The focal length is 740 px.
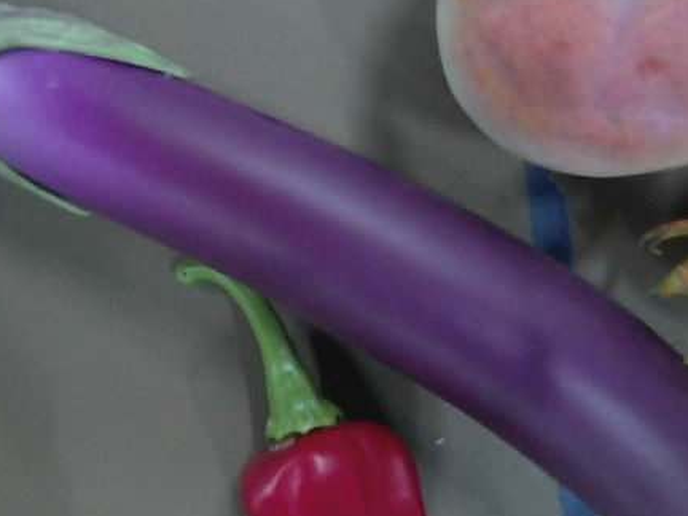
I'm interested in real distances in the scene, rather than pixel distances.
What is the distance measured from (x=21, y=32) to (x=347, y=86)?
0.078 metres

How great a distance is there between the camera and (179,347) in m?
0.191

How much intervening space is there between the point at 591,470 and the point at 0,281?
0.487 feet

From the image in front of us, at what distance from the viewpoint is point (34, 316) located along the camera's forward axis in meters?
0.188

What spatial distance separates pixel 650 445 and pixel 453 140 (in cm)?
8.6

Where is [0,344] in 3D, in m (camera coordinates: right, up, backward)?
(-0.089, -0.022, -0.187)

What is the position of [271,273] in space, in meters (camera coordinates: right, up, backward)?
(-0.015, -0.003, -0.152)

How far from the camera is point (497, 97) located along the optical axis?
0.475ft

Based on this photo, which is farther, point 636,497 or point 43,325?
point 43,325

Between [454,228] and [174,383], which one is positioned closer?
[454,228]

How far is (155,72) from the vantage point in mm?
158

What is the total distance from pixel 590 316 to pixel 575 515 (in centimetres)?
7.2

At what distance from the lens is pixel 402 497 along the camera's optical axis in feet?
0.561

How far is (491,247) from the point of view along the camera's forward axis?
0.156 m

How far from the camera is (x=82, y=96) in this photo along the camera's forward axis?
0.148 metres

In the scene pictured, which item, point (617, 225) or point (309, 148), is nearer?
point (309, 148)

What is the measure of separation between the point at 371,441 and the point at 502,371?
3.7 cm

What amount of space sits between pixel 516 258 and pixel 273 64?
0.261ft

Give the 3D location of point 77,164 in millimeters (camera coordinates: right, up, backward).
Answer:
(-54, 19, -148)

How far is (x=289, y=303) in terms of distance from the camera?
0.157m

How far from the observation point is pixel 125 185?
0.148m
